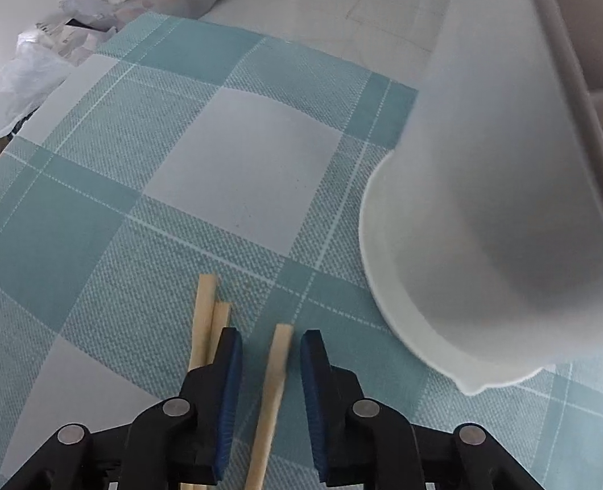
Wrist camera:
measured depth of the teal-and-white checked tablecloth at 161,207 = 0.14 metres
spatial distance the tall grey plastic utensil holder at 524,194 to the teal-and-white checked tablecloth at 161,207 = 0.13 metres
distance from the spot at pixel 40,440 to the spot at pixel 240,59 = 0.22 metres
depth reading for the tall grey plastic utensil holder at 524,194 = 0.05 metres
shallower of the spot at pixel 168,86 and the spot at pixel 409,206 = the spot at pixel 409,206
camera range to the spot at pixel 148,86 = 0.17 metres
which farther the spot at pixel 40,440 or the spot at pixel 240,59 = the spot at pixel 240,59
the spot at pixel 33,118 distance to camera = 0.15 metres
